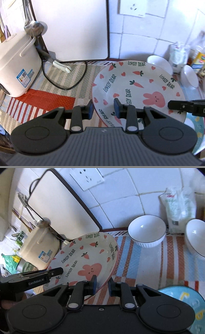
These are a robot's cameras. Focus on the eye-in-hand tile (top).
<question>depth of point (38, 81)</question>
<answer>About 34.6 centimeters from the camera.</answer>
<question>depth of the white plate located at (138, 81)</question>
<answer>About 20.7 centimeters from the camera.</answer>
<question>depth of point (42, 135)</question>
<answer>About 4.7 centimeters from the camera.</answer>
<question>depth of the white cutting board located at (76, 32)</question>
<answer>About 30.4 centimeters from the camera.</answer>
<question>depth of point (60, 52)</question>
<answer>About 36.9 centimeters from the camera.</answer>
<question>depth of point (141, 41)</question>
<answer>About 33.7 centimeters from the camera.</answer>
